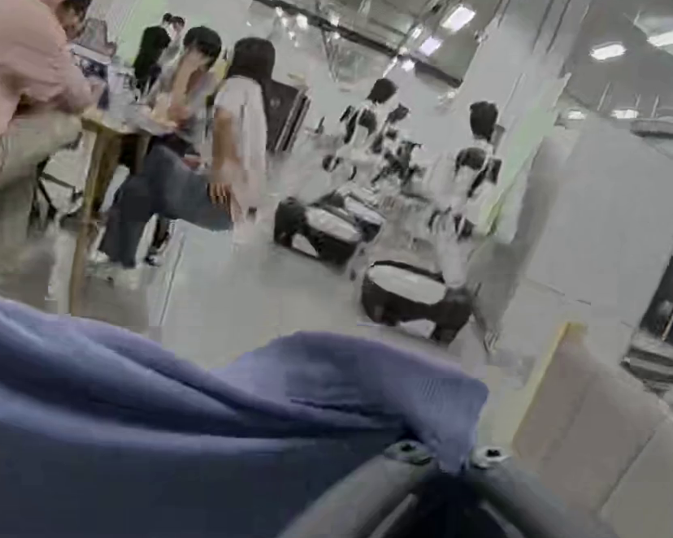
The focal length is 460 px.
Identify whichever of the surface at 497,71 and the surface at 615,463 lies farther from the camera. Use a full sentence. Between the surface at 497,71 and the surface at 615,463, the more distant from the lens is the surface at 497,71.
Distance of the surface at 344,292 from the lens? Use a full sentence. The camera is separated from the surface at 344,292 by 3.19 m.
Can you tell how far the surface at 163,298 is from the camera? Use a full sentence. Looking through the camera, the surface at 163,298 is about 2.18 m away.
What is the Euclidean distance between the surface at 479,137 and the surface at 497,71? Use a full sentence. The distance from the surface at 479,137 to the surface at 497,71 is 3.11 m.
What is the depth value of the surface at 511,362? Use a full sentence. Measured from the camera, the surface at 511,362 is 2.90 m away.
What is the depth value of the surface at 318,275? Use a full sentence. The camera depth at the surface at 318,275 is 3.35 m.
